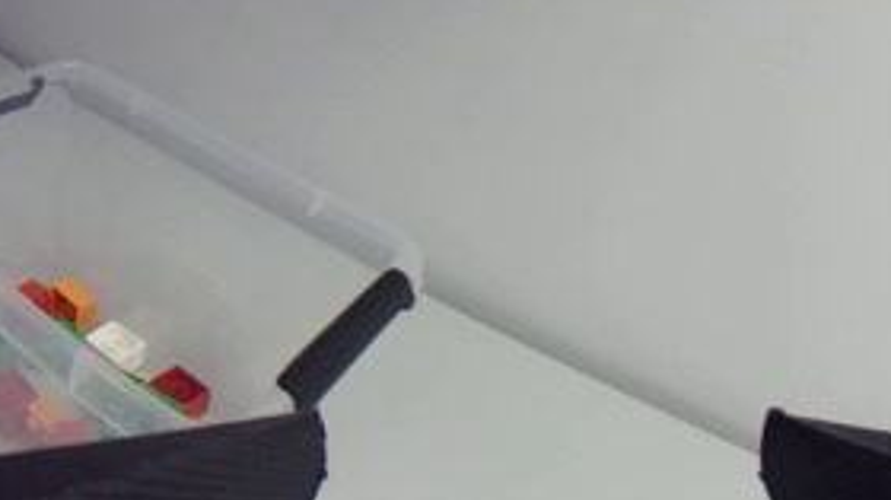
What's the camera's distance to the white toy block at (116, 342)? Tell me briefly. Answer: Roughly 413 mm.
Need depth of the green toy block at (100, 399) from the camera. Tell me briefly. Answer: I'd estimate 212 mm.
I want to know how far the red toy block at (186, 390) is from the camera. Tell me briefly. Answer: It's 411 mm away.
